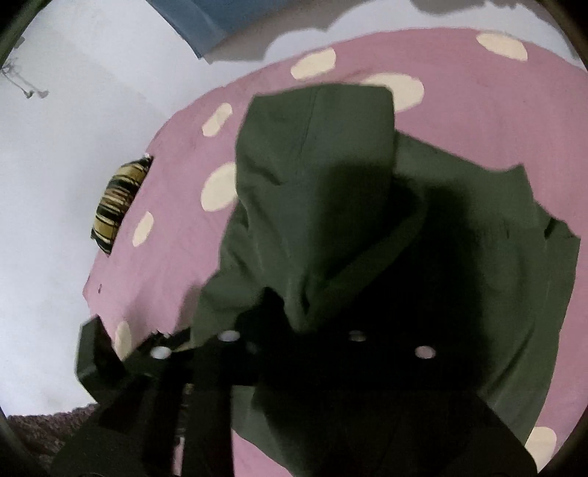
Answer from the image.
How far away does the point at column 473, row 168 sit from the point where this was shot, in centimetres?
14.8 centimetres
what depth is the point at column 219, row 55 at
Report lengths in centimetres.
61.0 centimetres
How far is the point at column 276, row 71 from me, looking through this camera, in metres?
0.430 metres
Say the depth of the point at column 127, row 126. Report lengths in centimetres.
86.9 centimetres
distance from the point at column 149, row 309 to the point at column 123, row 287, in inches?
7.8 inches
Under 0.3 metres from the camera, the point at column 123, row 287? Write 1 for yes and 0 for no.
0
